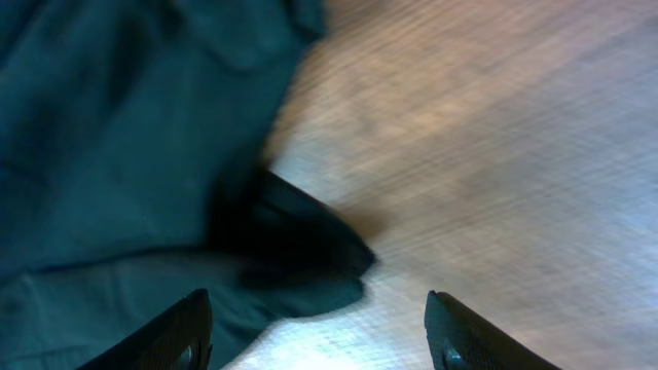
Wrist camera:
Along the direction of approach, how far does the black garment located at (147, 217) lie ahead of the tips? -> About 5.3 cm.
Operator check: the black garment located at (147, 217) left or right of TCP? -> For the black garment located at (147, 217), it's left.
